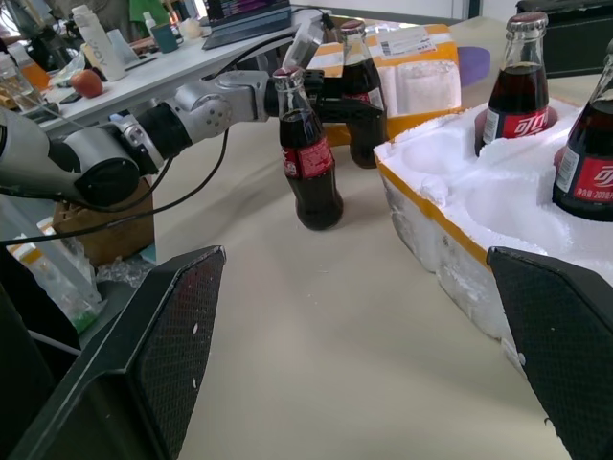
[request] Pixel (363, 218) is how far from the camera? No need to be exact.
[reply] roughly 17 inches
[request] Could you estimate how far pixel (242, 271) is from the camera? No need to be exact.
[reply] roughly 16 inches
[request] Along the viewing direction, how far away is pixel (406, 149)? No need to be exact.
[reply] roughly 14 inches
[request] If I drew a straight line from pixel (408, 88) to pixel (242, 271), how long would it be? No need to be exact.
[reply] roughly 12 inches
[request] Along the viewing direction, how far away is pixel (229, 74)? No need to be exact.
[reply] roughly 18 inches
